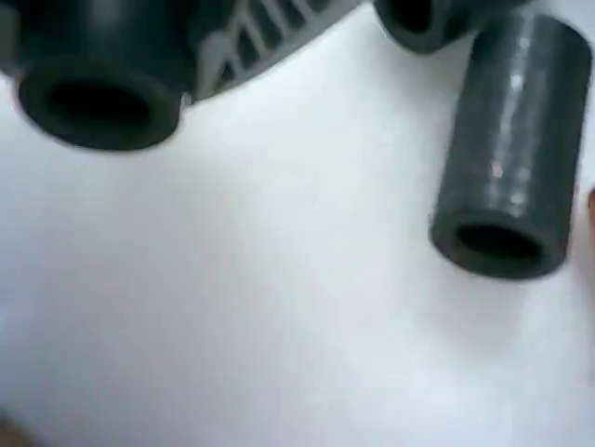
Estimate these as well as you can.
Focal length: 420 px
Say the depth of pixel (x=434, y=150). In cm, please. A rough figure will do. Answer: 14 centimeters
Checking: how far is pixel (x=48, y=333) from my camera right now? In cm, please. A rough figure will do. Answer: 17 centimeters
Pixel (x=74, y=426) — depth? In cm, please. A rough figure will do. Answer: 18 centimeters
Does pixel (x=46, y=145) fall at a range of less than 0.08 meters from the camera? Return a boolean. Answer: false
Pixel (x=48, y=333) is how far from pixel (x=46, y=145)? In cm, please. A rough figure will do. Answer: 7 centimeters
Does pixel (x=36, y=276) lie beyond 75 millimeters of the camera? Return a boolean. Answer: true
